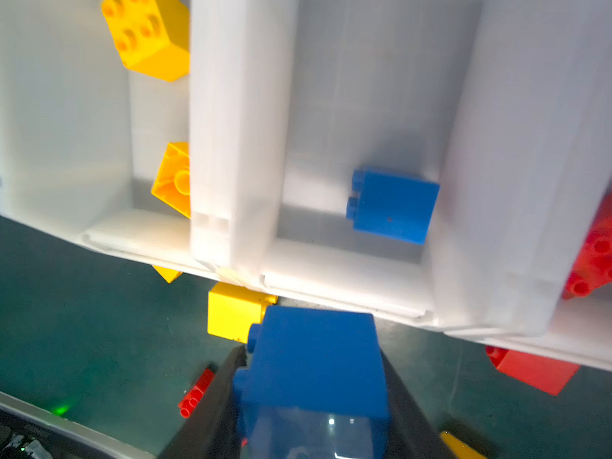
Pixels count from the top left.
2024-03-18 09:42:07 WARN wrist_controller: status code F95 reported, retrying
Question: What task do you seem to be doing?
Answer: Sorting toy bricks by colour

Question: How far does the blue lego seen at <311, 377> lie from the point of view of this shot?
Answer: Roughly 77mm from the viewpoint.

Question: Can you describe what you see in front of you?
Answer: White bins sit side by side on a dark green surface, with yellow bricks on the left, a blue one in the middle and red ones on the right. Another blue brick is close to the camera between my gripper's dark fingers. A few yellow and red bricks lie on the surface outside the bins.

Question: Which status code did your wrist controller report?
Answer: F95

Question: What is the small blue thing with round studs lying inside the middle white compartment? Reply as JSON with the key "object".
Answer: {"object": "toy building brick"}

